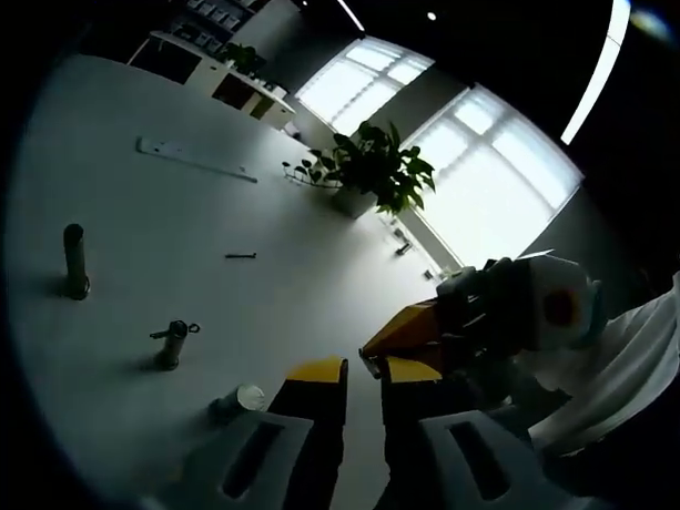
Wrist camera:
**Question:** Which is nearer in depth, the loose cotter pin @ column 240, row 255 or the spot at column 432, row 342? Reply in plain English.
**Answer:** Comparing the loose cotter pin @ column 240, row 255 and the spot at column 432, row 342, the smaller distance from the camera belongs to the spot at column 432, row 342.

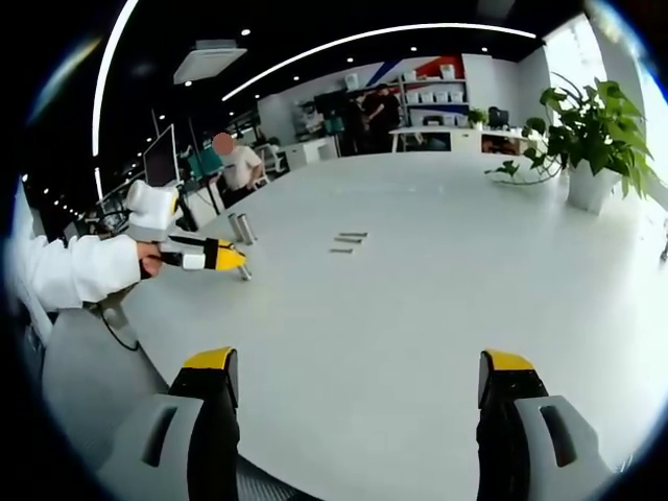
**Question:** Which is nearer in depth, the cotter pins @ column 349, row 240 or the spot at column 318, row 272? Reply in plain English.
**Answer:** Comparing the cotter pins @ column 349, row 240 and the spot at column 318, row 272, the smaller distance from the camera belongs to the spot at column 318, row 272.

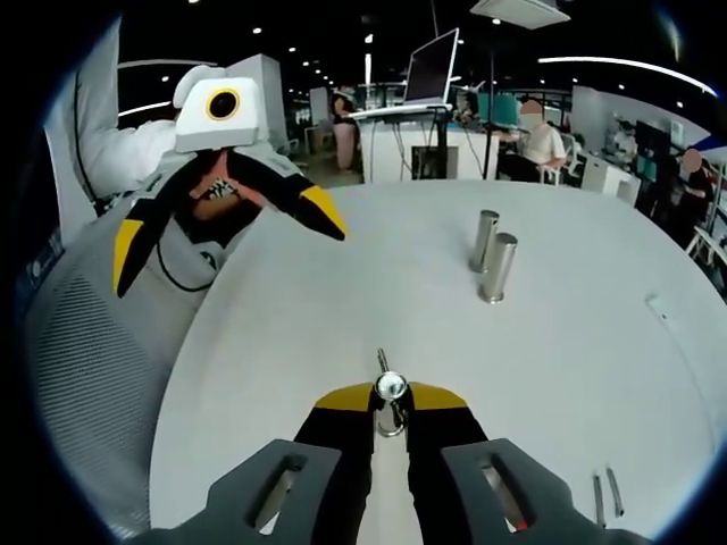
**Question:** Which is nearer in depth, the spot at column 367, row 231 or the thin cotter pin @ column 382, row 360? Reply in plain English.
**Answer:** Comparing the spot at column 367, row 231 and the thin cotter pin @ column 382, row 360, the smaller distance from the camera belongs to the thin cotter pin @ column 382, row 360.

